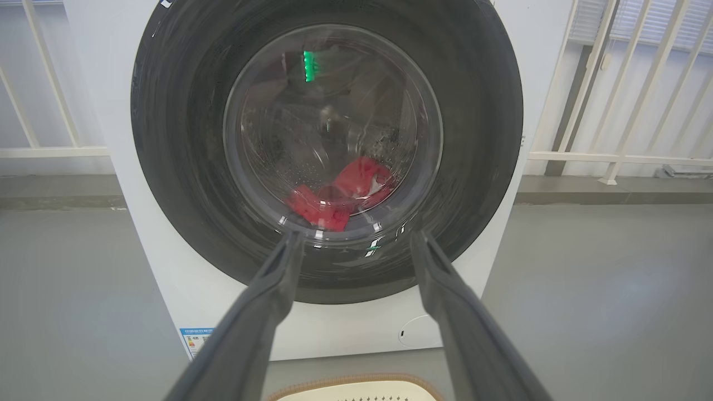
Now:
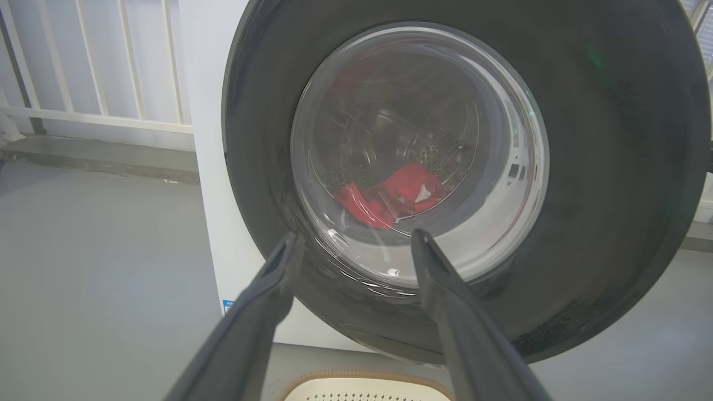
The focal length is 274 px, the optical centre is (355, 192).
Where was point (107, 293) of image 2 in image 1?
[57, 340]
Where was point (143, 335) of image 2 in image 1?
[101, 379]
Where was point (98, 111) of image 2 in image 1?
[27, 144]
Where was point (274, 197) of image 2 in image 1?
[211, 211]
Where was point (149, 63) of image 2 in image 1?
[76, 85]
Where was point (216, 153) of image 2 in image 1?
[139, 172]
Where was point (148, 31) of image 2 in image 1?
[70, 50]
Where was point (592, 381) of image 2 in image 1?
[565, 343]
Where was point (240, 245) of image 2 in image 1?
[186, 267]
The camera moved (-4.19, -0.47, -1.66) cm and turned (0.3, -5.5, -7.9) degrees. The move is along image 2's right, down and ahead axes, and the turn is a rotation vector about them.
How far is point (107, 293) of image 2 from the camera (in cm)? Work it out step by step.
In image 1: (57, 340)
Lens distortion: too large to triangulate
Depth: about 64.4 cm
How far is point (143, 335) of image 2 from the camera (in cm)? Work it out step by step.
In image 1: (101, 379)
Lens distortion: too large to triangulate
Depth: about 56.2 cm
